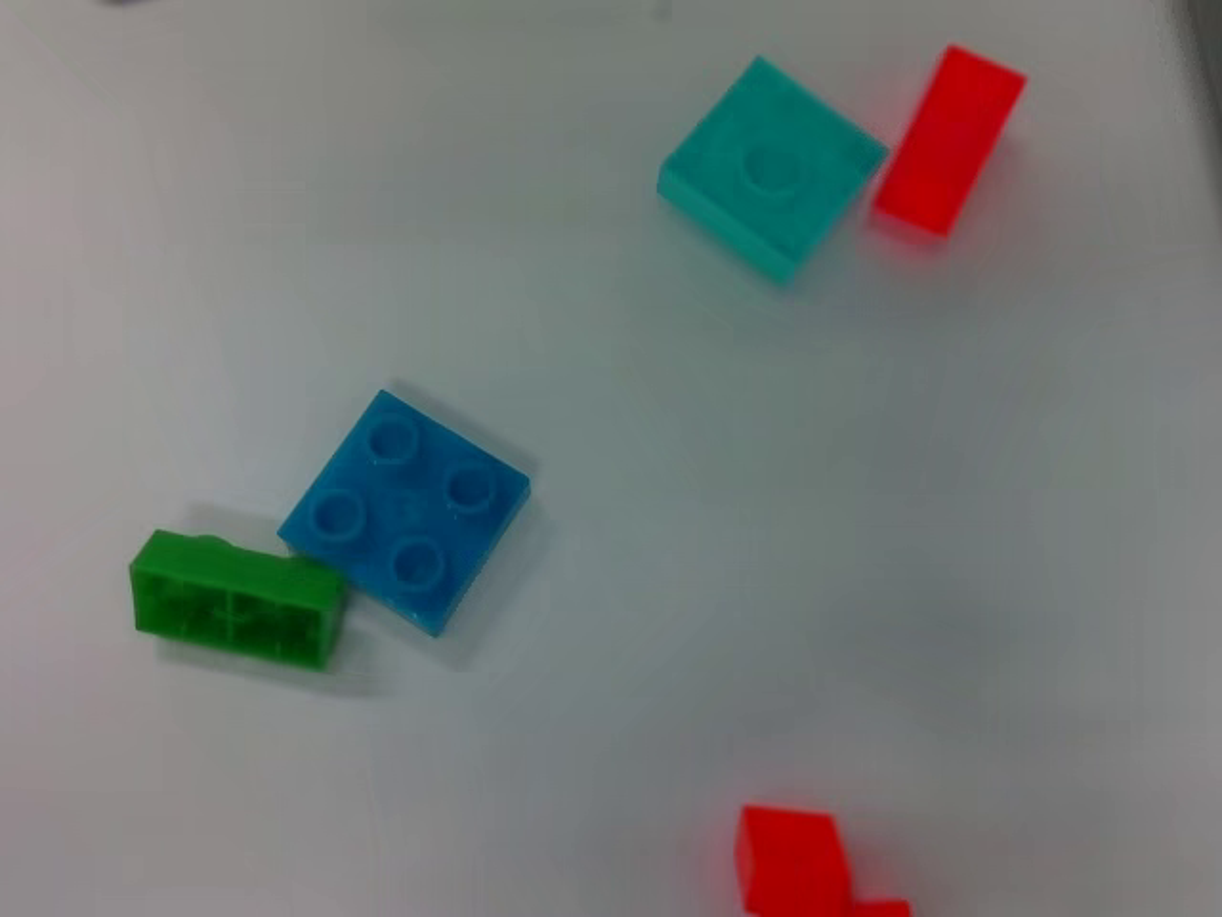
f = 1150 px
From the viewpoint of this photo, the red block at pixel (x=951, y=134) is 21.3 centimeters away.
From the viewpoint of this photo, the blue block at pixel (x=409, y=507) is 19.3 centimeters away.
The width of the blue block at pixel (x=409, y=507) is 3.0 centimeters.
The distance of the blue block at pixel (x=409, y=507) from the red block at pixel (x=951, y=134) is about 11.9 centimeters.
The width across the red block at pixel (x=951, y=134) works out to 1.5 centimeters.
